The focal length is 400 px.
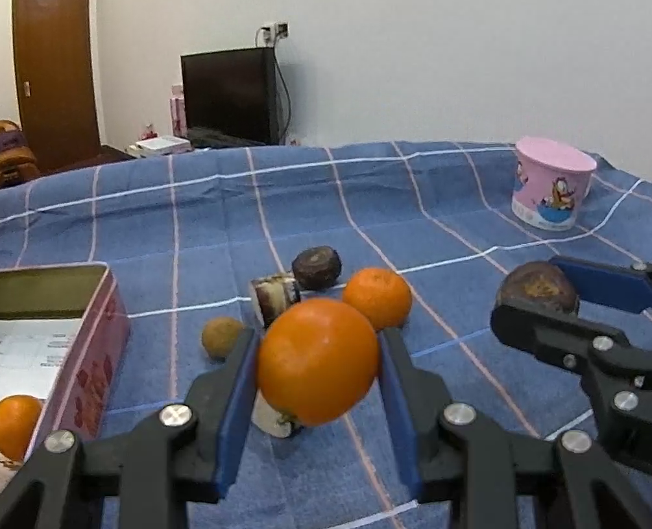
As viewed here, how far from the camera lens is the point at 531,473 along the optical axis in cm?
6.4

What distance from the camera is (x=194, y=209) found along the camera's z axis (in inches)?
15.24

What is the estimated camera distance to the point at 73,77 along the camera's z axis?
3.243 m

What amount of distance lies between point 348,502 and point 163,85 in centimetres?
292.0

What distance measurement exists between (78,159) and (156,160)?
4.248 m

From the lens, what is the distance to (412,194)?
44.2 cm

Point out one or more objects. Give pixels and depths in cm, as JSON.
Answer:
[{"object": "pink tin", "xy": [95, 328], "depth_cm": 19.5}, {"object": "desk", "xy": [458, 212], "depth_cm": 43.7}]

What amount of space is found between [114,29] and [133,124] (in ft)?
3.281

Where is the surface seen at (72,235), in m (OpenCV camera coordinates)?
(-0.265, -0.027, 0.354)

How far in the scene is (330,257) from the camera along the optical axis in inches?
12.02

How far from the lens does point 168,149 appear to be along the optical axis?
6.464 feet

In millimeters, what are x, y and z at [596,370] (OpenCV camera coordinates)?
(83, 34, 98)

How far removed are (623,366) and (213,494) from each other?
0.111m

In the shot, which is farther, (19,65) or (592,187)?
(19,65)

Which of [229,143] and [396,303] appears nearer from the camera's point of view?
[396,303]

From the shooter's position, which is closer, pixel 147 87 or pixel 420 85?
pixel 420 85

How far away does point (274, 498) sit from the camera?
154 millimetres

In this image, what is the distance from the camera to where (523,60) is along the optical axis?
915 mm
